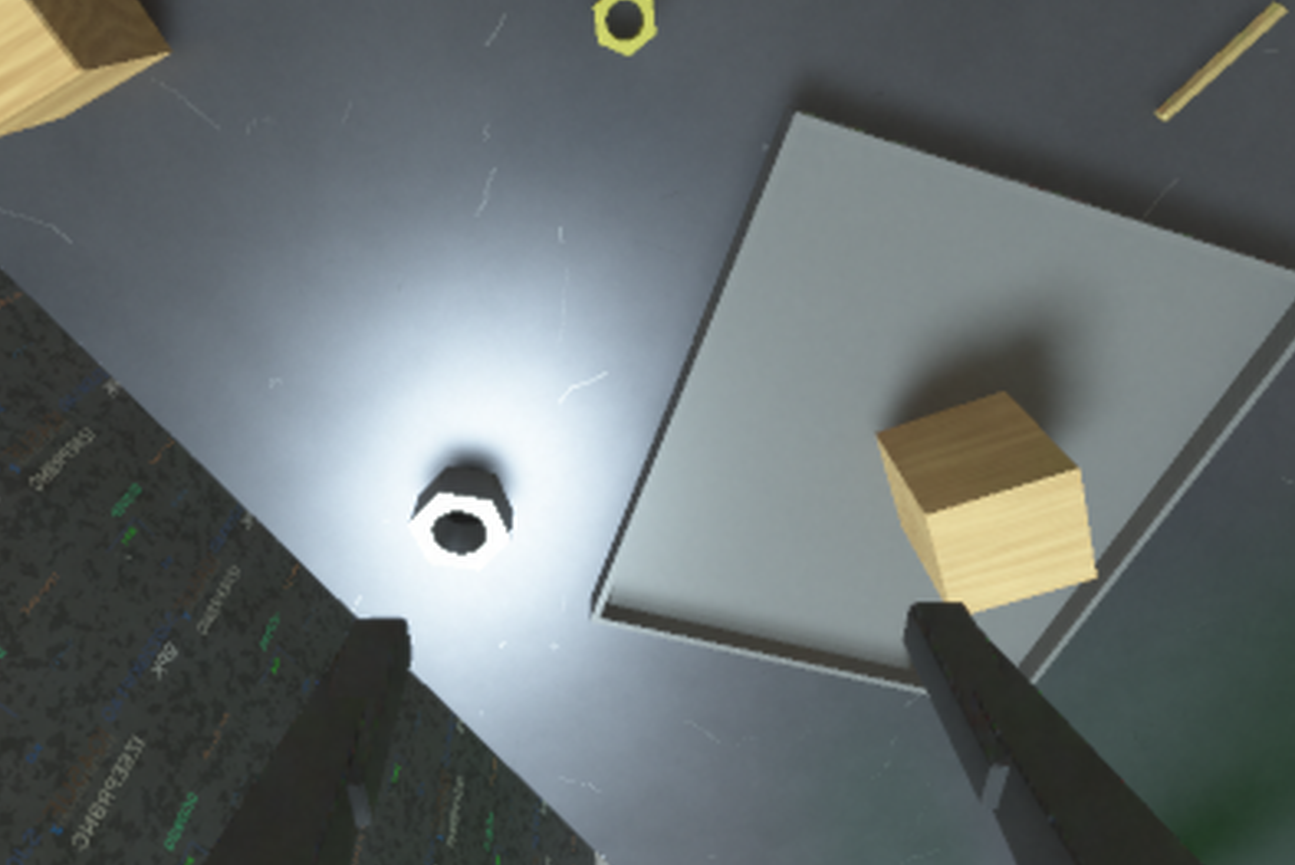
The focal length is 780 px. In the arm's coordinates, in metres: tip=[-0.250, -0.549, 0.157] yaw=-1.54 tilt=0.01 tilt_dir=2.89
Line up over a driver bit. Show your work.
Driver bit: at (1221, 60)
Spot straight below the gripper: (622, 304)
Gap right in the picture ≈ 0.173 m
Gap up in the picture ≈ 0.072 m
Picture right, in the arm's axes = (cos(yaw), sin(yaw)) = (cos(-1.54), sin(-1.54)) = (0.031, -1.000)
Picture up, in the arm's axes = (-sin(yaw), cos(yaw)) = (1.000, 0.031)
Move = gap right · picture right + gap up · picture up = 0.173 · (0.031, -1.000) + 0.072 · (1.000, 0.031) = (0.077, -0.171) m
Goal = tip + move = (-0.250, -0.549) + (0.077, -0.171) = (-0.173, -0.720) m
Length of the move = √(0.077² + (-0.171)²) = 0.188 m
Lined up already (within 0.02 m)? 0.188 ≥ 0.02, so no
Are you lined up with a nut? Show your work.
Nut: at (645, 24)
Spot straight below the gripper: (622, 304)
Gap right in the picture ≈ 0.007 m
Gap up in the picture ≈ 0.087 m
Picture right, in the arm's axes = (cos(yaw), sin(yaw)) = (cos(-1.54), sin(-1.54)) = (0.031, -1.000)
Picture up, in the arm's axes = (-sin(yaw), cos(yaw)) = (1.000, 0.031)
Move = gap right · picture right + gap up · picture up = 0.007 · (0.031, -1.000) + 0.087 · (1.000, 0.031) = (0.087, -0.004) m
Goal = tip + move = (-0.250, -0.549) + (0.087, -0.004) = (-0.163, -0.553) m
Length of the move = √(0.087² + (-0.004)²) = 0.087 m
Lined up (within 0.02 m)? 0.087 ≥ 0.02, so no
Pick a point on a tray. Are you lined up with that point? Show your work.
Tray: at (902, 333)
Spot straight below the gripper: (622, 304)
Gap right in the picture ≈ 0.095 m
Gap up in the picture ≈ -0.013 m
Picture right, in the arm's axes = (cos(yaw), sin(yaw)) = (cos(-1.54), sin(-1.54)) = (0.031, -1.000)
Picture up, in the arm's axes = (-sin(yaw), cos(yaw)) = (1.000, 0.031)
Move = gap right · picture right + gap up · picture up = 0.095 · (0.031, -1.000) + (-0.013) · (1.000, 0.031) = (-0.010, -0.095) m
Goal = tip + move = (-0.250, -0.549) + (-0.010, -0.095) = (-0.260, -0.644) m
Length of the move = √((-0.010)² + (-0.095)²) = 0.096 m
Lined up (within 0.02 m)? 0.096 ≥ 0.02, so no
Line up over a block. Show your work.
Block: at (987, 504)
Spot straight below the gripper: (622, 304)
Gap right in the picture ≈ 0.109 m
Gap up in the picture ≈ -0.049 m
Picture right, in the arm's axes = (cos(yaw), sin(yaw)) = (cos(-1.54), sin(-1.54)) = (0.031, -1.000)
Picture up, in the arm's axes = (-sin(yaw), cos(yaw)) = (1.000, 0.031)
Move = gap right · picture right + gap up · picture up = 0.109 · (0.031, -1.000) + (-0.049) · (1.000, 0.031) = (-0.046, -0.111) m
Goal = tip + move = (-0.250, -0.549) + (-0.046, -0.111) = (-0.296, -0.660) m
Length of the move = √((-0.046)² + (-0.111)²) = 0.120 m
Lined up already (within 0.02 m)? 0.120 ≥ 0.02, so no
